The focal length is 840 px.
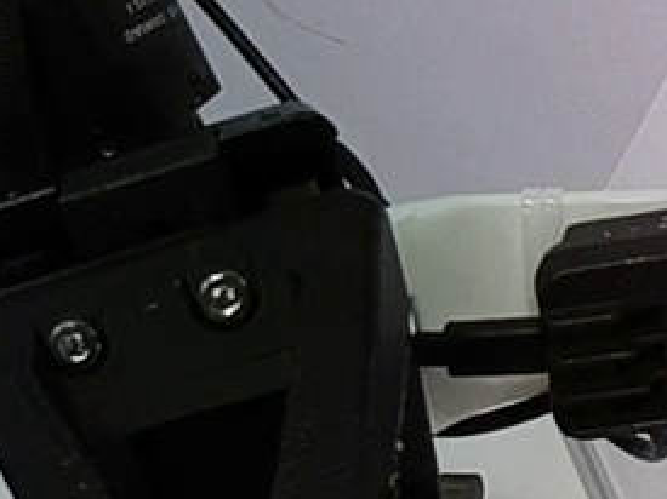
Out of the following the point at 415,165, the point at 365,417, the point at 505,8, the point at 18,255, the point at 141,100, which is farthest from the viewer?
the point at 415,165

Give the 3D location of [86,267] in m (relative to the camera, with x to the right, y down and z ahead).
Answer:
(-0.035, 0.003, 0.114)

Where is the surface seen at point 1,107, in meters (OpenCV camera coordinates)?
(-0.080, -0.034, 0.189)

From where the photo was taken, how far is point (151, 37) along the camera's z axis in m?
0.190

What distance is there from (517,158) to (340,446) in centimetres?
72.2

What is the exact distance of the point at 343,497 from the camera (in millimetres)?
84

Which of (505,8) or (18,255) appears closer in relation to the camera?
(18,255)

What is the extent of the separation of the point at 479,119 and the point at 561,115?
0.086 meters

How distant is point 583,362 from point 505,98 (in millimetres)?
618

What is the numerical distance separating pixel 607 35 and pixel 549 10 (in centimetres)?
7.1

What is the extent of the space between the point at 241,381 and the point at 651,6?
0.705m

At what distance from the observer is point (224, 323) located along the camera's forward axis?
0.109m

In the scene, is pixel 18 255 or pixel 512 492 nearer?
pixel 18 255

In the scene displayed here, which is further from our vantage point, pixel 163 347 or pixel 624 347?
pixel 624 347

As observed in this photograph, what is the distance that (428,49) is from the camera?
67.8cm

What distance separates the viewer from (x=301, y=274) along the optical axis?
0.110 m

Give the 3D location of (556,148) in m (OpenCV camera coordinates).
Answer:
(0.216, -0.095, 0.786)

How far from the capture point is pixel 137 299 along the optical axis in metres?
0.111

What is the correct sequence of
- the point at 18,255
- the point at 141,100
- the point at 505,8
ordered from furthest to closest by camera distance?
the point at 505,8
the point at 141,100
the point at 18,255

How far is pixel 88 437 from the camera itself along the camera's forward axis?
0.106 m

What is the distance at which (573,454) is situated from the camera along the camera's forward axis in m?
0.751

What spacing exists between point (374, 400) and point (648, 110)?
763 mm

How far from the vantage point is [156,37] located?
0.190m
